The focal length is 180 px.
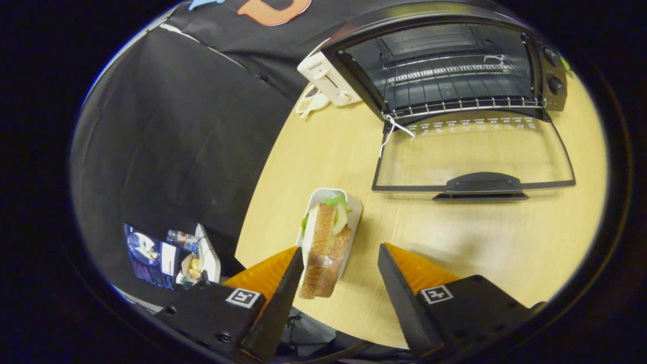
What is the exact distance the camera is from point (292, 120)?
54.0 cm

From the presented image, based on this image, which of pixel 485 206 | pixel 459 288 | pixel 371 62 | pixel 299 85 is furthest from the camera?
pixel 299 85

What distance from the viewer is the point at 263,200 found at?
438 millimetres

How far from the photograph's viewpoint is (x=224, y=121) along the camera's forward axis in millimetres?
757

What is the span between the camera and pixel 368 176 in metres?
0.27

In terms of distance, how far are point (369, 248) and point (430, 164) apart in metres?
0.15

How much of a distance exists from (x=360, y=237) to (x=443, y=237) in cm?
10.8

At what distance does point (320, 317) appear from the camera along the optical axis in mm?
203

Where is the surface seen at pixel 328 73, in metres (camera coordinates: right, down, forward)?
(0.004, -0.231, 0.287)

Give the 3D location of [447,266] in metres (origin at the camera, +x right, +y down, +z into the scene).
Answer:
(0.131, 0.106, 0.145)

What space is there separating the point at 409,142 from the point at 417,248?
6.80 inches

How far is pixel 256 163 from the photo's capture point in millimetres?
918

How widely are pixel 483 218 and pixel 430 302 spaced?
0.16 m

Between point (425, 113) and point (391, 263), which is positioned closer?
point (391, 263)

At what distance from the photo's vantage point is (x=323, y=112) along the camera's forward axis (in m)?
0.45

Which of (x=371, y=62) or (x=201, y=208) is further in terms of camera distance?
(x=201, y=208)

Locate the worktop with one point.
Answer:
(481, 236)

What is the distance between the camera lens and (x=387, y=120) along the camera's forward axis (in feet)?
0.84
